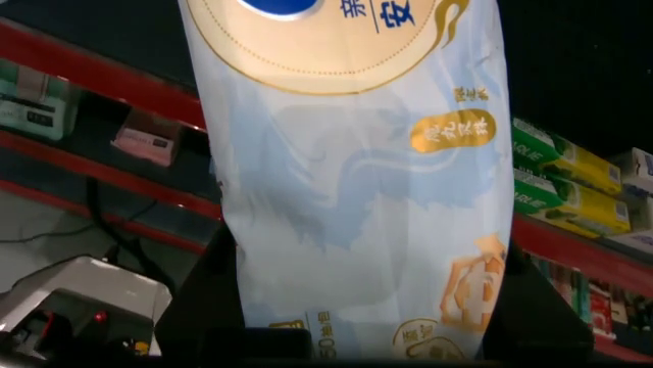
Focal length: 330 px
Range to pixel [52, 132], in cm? 68.5cm
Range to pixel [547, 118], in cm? 46.1cm
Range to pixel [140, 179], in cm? 71.3cm
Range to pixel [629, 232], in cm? 37.5cm
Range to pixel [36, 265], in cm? 106.8cm
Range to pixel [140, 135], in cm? 69.8cm
